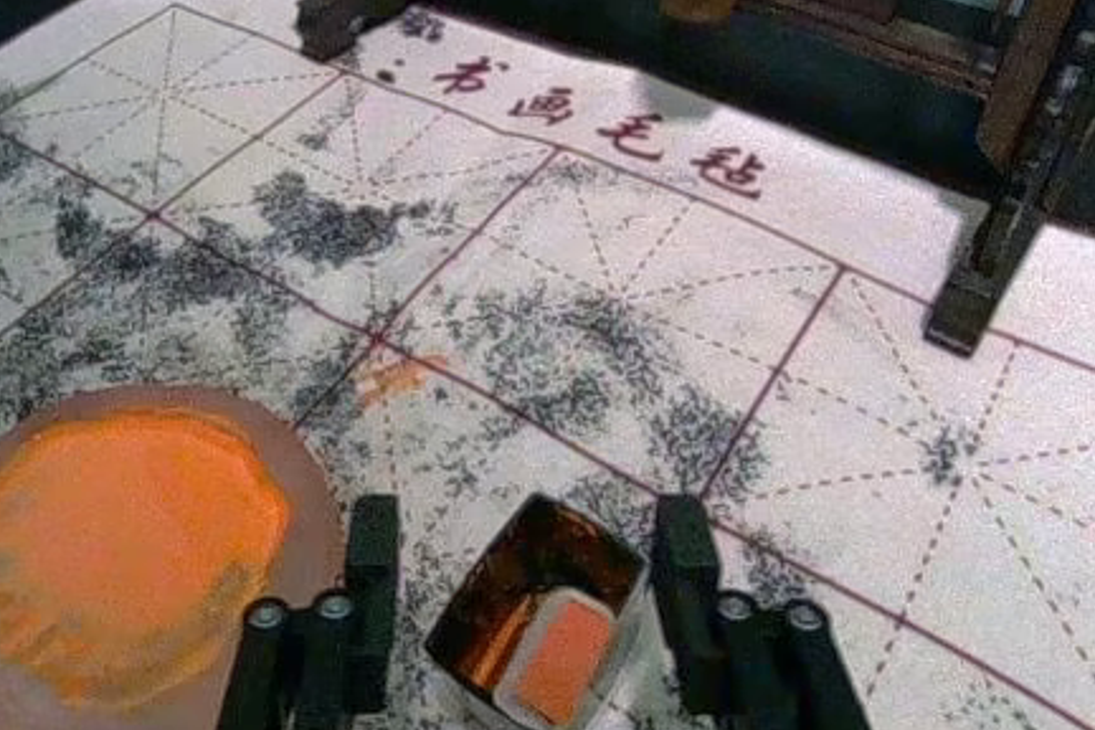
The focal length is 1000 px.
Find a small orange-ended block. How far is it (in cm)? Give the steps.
Location: (574, 642)
Edges: (533, 714), (587, 605)
Size in the image = √((587 - 533)² + (714 - 605)²) = 122 px
Real size ≈ 2.1 cm
Depth = focal length × real size / size in the image = 1000 × 2.1 / 122 = 17.2 cm
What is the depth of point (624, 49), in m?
0.384
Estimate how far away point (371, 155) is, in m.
0.352
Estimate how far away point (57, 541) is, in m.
0.231
